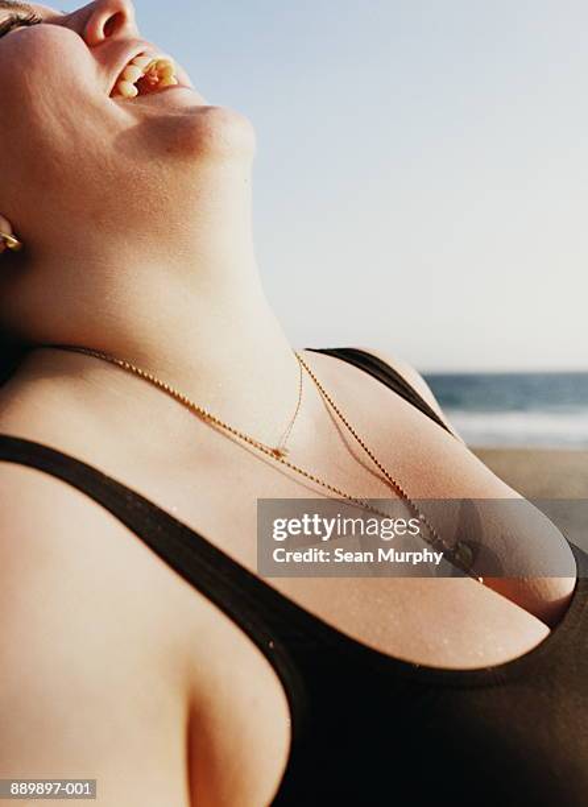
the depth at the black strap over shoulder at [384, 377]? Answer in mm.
719
